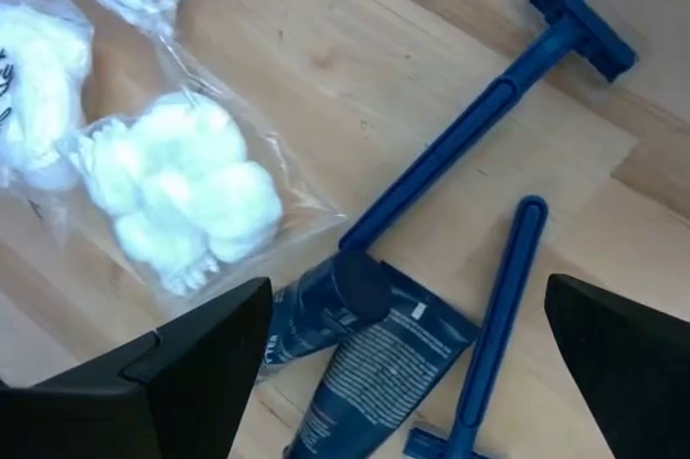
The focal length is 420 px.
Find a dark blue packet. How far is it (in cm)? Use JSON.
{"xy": [394, 359], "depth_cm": 16.3}
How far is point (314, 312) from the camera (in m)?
0.143
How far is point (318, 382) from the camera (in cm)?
19.0
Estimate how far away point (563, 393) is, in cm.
15.4
